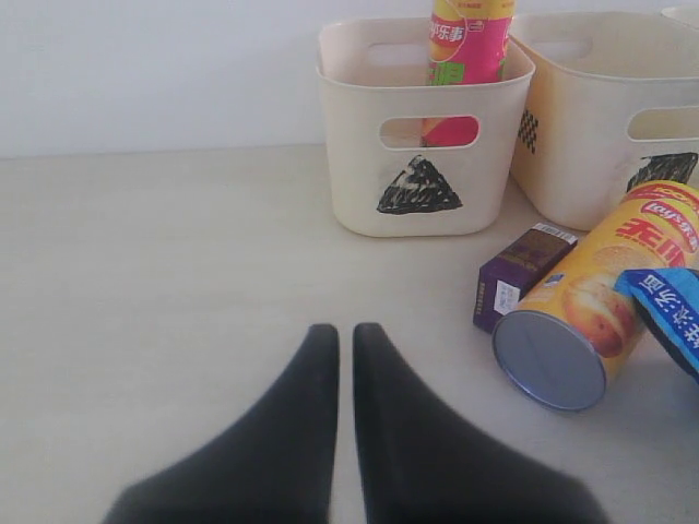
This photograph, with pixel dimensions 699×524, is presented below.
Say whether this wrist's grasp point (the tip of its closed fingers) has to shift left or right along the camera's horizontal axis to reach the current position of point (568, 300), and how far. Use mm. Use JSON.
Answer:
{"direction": "right", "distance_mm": 128}

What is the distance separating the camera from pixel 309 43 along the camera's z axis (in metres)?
0.613

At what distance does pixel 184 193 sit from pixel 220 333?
0.234 metres

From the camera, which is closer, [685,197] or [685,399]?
[685,399]

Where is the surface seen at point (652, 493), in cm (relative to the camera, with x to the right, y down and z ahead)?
(16.1, 13.5, 28.6)

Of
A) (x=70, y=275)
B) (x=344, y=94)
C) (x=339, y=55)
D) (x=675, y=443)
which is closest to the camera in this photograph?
(x=675, y=443)

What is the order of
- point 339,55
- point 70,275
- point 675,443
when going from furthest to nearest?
point 339,55 > point 70,275 > point 675,443

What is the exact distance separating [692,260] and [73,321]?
456 millimetres

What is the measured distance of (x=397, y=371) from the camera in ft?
0.297

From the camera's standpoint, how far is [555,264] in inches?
14.84

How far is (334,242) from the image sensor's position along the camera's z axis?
0.491 m

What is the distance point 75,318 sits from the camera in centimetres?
41.4

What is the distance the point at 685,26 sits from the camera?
0.541 m

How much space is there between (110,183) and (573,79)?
0.480 m

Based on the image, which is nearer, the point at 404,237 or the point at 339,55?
the point at 404,237

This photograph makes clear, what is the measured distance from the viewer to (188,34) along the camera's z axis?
0.600 metres

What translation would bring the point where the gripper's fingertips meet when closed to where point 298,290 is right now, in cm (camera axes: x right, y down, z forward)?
(-4.1, 1.1, 31.6)

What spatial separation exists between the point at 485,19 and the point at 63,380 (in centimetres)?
40.9

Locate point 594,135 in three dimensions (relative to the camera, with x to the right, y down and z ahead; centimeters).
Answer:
(19.9, -8.2, 43.7)

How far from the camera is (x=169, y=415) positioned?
1.101ft

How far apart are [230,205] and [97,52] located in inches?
9.42

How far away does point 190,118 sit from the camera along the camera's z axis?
0.654 meters

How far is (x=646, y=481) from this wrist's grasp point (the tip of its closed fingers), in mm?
254

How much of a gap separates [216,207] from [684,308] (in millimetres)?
415

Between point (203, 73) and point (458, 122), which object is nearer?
point (458, 122)

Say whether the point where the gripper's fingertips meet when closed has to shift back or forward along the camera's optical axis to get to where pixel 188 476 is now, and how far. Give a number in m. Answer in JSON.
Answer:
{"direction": "back", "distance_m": 0.060}

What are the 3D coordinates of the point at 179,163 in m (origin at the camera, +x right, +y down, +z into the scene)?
(-0.200, -0.089, 0.643)
